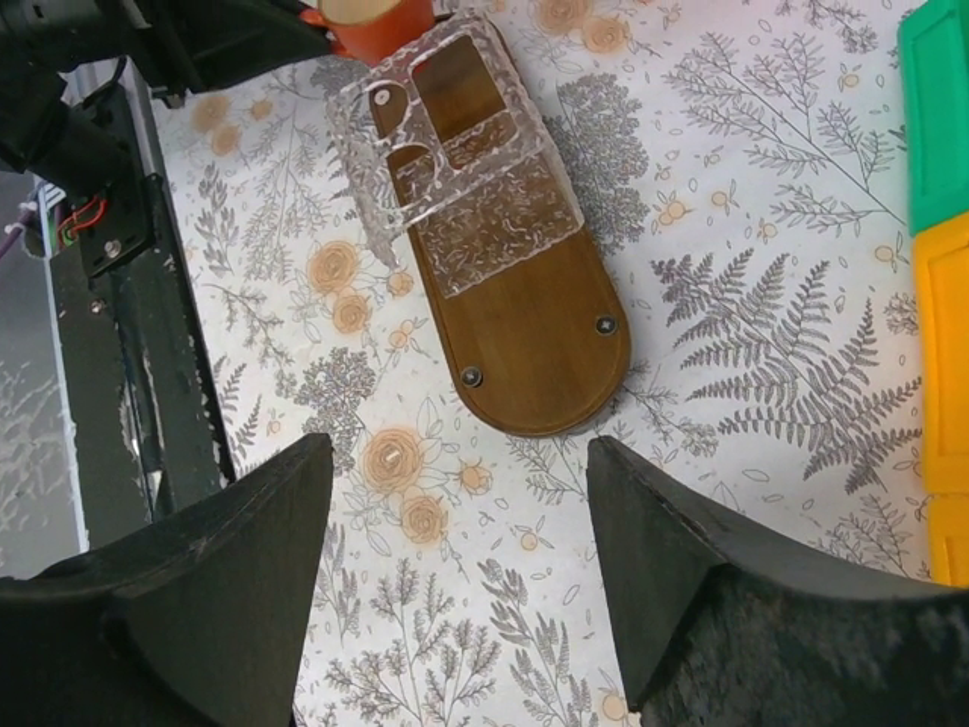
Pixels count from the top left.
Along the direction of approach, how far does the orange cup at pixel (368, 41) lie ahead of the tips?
30.2 centimeters along the approach axis.
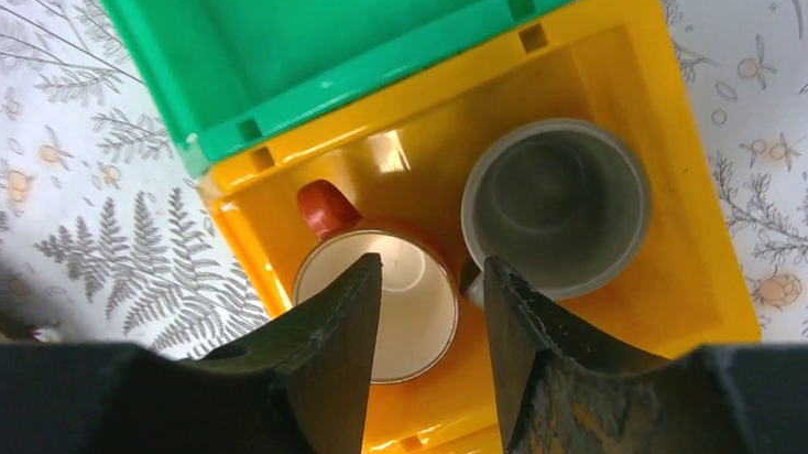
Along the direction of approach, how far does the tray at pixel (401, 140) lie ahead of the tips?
8.1 centimeters along the approach axis.
